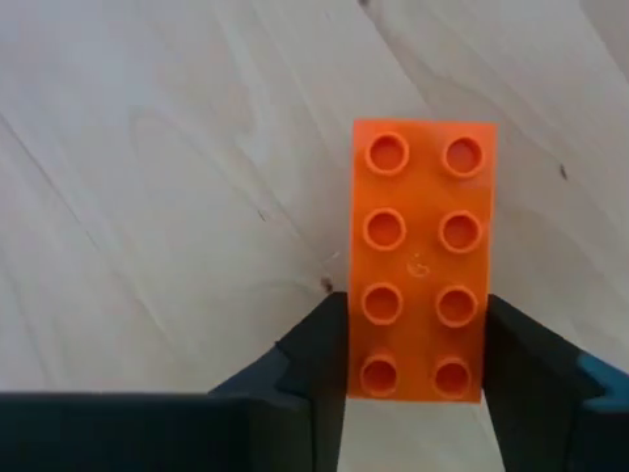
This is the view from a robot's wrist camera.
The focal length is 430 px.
The distance from the camera to the orange-red studded block at x=422, y=192 is 9.5 cm.
Judging from the image, the orange-red studded block at x=422, y=192 is about 6.3 cm long.
The span of the orange-red studded block at x=422, y=192 from edge to edge is 3.1 cm.
